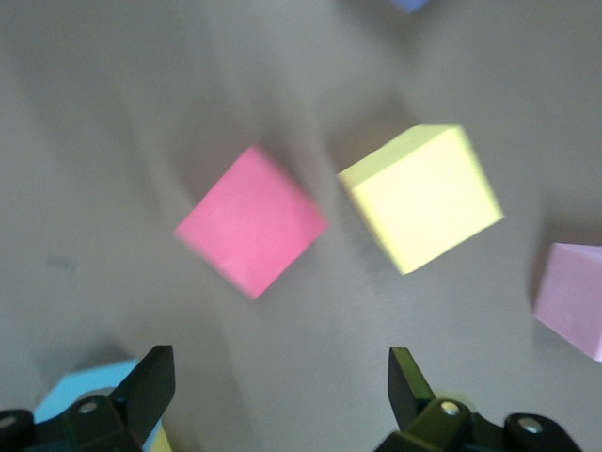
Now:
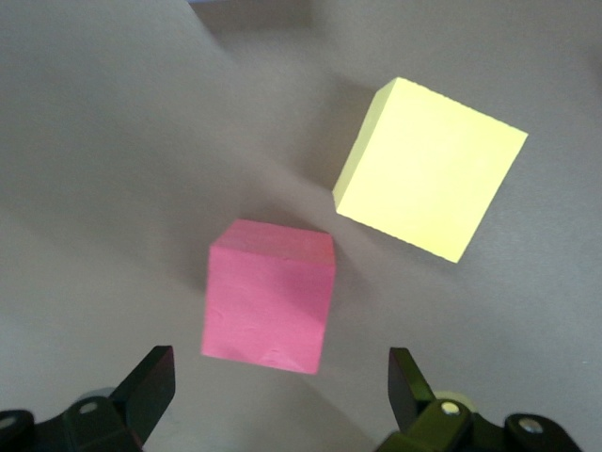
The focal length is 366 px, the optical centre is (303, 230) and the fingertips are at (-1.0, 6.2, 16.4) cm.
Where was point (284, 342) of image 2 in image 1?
[249, 260]
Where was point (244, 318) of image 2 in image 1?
[231, 221]
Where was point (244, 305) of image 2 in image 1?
[239, 211]
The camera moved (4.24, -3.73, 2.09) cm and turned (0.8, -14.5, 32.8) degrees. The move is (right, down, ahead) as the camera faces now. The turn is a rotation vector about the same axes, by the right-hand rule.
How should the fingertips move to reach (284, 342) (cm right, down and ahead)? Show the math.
In image 1: (249, 260)
Lens distortion: small
Without the rotation = (249, 260) rotated by (-0.8, 14.5, -32.8) degrees = (364, 264)
Parallax in x = 364 - 284 = 80 px
Pixels from centre = 364 - 303 = 61 px
Depth = (focal length * move right - pixels from centre * move ahead) / parallax = (366 * 4.24 - 61 * 2.09) / 80 = (1551.84 - 127.49) / 80 = 1424.35 / 80 = 17.8 cm
Right of the camera = (x - centre x) * depth / focal length = (284 - 303) * 17.8 / 366 = -0.9 cm
Down from the camera = (y - centre y) * depth / focal length = (342 - 230) * 17.8 / 366 = 5.4 cm
From the fingertips = (right, down, depth) - fingertips = (-0.9, 5.4, 17.8) - (-1.0, 6.2, 16.4) = (0.1, -0.8, 1.4) cm
Would closing now pinch that exact spot? maybe
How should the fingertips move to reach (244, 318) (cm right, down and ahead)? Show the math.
In image 1: (231, 221)
Lens distortion: small
Without the rotation = (231, 221) rotated by (-0.8, 14.5, -32.8) degrees = (328, 240)
Parallax in x = 328 - 244 = 84 px
Pixels from centre = 328 - 303 = 25 px
Depth = (focal length * move right - pixels from centre * move ahead) / parallax = (366 * 4.24 - 25 * 2.09) / 84 = (1551.84 - 52.25) / 84 = 1499.59 / 84 = 17.9 cm
Right of the camera = (x - centre x) * depth / focal length = (244 - 303) * 17.9 / 366 = -2.9 cm
Down from the camera = (y - centre y) * depth / focal length = (318 - 230) * 17.9 / 366 = 4.3 cm
From the fingertips = (right, down, depth) - fingertips = (-2.9, 4.3, 17.9) - (-1.0, 6.2, 16.4) = (-1.9, -1.9, 1.5) cm
Would closing now pinch that exact spot? no
